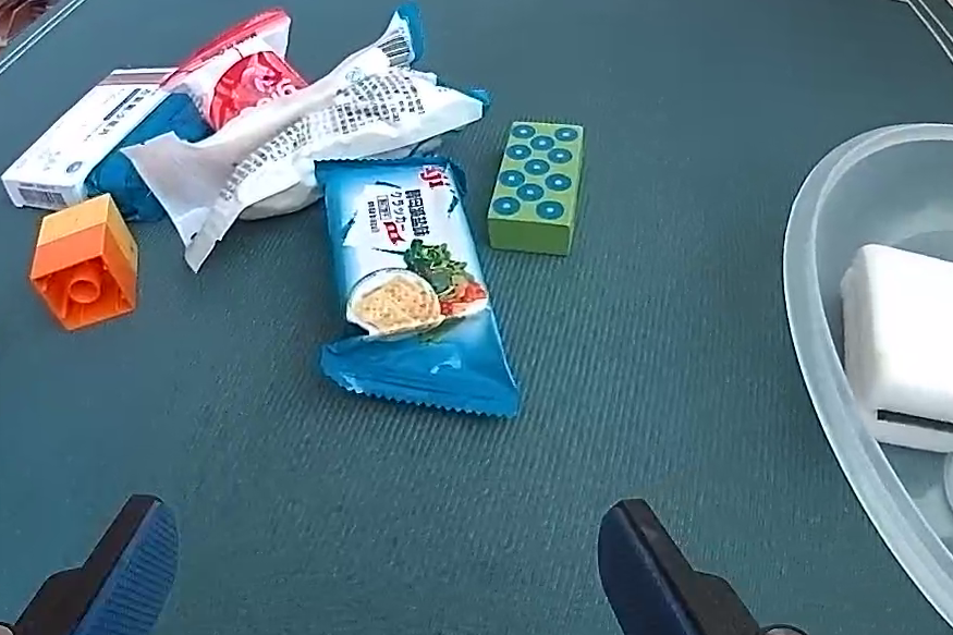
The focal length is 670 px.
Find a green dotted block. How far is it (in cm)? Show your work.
Position in the image: (530, 212)
Endpoints: (495, 182), (579, 190)
Size in pixels = √((579 − 495)² + (190 − 182)²) = 84 px
Physical size ≈ 3.0 cm
Distance = focal length × physical size / size in pixels = 670 × 3.0 / 84 = 23.9 cm
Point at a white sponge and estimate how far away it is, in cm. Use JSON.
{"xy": [917, 350], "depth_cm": 14.3}
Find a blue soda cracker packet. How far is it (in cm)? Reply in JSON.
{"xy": [410, 281], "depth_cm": 20.3}
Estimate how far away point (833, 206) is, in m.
0.18
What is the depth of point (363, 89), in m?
0.24
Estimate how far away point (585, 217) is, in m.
0.24
